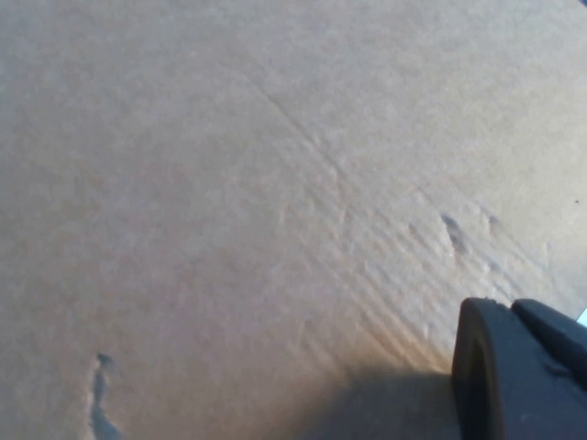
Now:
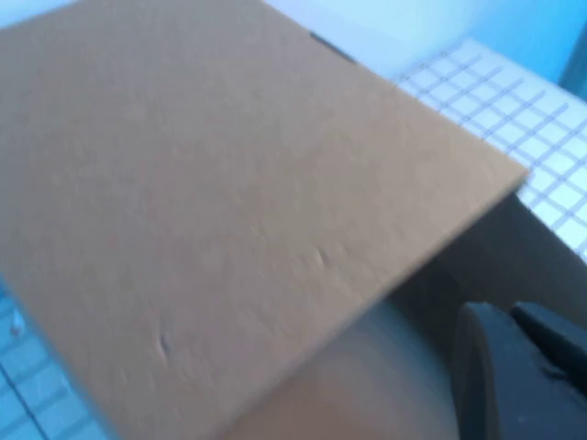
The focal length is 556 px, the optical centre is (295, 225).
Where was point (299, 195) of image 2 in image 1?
[398, 97]
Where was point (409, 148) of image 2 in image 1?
[559, 45]
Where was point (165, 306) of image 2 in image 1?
[125, 343]
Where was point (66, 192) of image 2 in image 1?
out of view
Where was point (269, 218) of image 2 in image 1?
[348, 137]
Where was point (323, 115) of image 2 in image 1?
out of view
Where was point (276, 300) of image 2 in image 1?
[391, 333]
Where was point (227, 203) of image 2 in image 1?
[257, 88]
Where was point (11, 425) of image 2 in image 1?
out of view
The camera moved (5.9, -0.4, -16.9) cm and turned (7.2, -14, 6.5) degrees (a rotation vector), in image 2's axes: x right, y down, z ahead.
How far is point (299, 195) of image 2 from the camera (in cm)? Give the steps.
In image 1: (398, 97)
Lens distortion: small
With the camera's turn undone = (398, 97) rotated by (-7.2, 14, -6.5) degrees = (531, 143)
Shift in x = 531 − 299 = 232 px
Pixels from centre = 531 − 295 = 236 px
Depth = (focal length × move right − pixels from centre × move ahead) ÷ shift = (556 × 5.9 − 236 × (-16.9)) ÷ 232 = (3280.4 − (-3988.4)) ÷ 232 = 7268.8 ÷ 232 = 31.3 cm
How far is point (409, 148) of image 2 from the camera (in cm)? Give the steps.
In image 1: (559, 45)
Lens distortion: small
With the camera's turn undone = (559, 45) rotated by (-7.2, 14, -6.5) degrees = (713, 58)
Shift in x = 713 − 409 = 304 px
Pixels from centre = 713 − 295 = 418 px
Depth = (focal length × move right − pixels from centre × move ahead) ÷ shift = (556 × 5.9 − 418 × (-16.9)) ÷ 304 = (3280.4 − (-7064.2)) ÷ 304 = 10344.6 ÷ 304 = 34.0 cm
